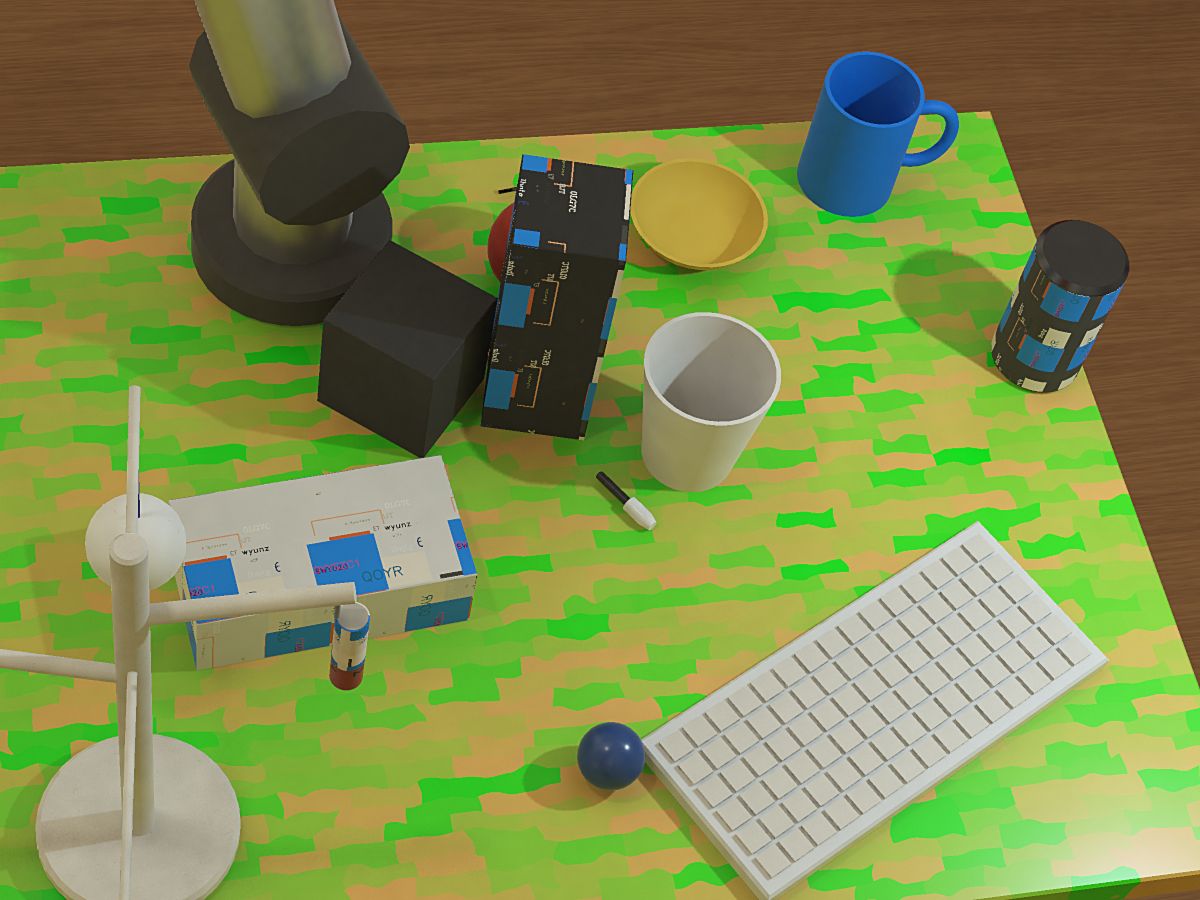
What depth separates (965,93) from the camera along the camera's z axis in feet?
10.37

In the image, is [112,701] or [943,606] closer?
[112,701]

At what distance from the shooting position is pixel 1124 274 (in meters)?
1.68

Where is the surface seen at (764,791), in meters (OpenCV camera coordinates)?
(0.103, 0.213, 1.538)

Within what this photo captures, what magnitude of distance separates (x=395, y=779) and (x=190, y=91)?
1631 millimetres

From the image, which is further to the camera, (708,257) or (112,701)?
(708,257)

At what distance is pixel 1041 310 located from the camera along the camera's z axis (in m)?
1.70

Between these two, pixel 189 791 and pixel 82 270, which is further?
pixel 82 270

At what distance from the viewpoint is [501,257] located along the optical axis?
5.606ft

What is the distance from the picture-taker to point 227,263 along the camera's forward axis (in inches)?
66.43

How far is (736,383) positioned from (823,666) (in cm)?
20.5

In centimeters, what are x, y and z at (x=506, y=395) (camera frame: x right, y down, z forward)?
(-6.3, -3.6, 165.1)

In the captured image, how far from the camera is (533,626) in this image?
160.1cm

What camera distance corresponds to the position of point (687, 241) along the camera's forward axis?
1795 millimetres

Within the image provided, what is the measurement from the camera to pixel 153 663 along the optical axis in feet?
5.08

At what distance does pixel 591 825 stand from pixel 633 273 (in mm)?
438

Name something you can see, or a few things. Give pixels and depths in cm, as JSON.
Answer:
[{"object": "cup", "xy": [705, 387], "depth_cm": 168.6}, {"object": "keyboard", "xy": [869, 710], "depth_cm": 158.1}]

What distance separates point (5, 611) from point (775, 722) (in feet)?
1.61
